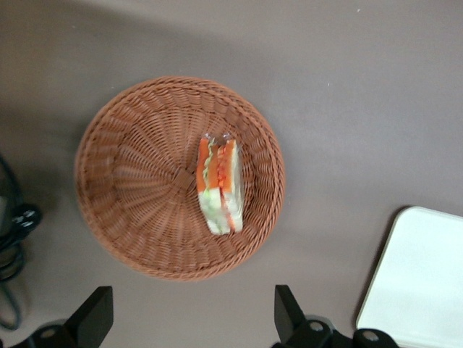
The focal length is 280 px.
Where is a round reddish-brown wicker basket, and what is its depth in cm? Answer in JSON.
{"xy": [137, 210], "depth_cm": 43.7}
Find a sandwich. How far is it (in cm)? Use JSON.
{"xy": [219, 185], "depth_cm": 32.6}
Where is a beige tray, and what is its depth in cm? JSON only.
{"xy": [419, 283], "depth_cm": 50.8}
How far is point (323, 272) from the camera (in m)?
0.494
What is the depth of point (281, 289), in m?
0.138
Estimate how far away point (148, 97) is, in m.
0.379
